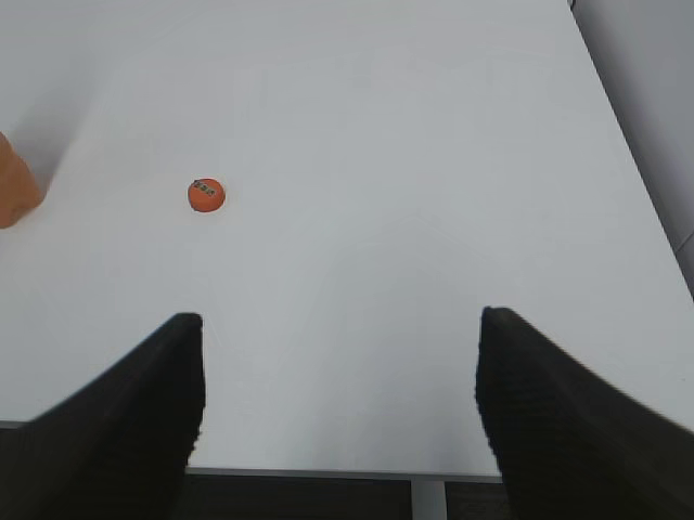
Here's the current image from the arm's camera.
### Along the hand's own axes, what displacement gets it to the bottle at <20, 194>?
0.246 m left; 0.067 m down; 0.301 m forward.

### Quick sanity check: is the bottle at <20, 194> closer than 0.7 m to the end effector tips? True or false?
True.

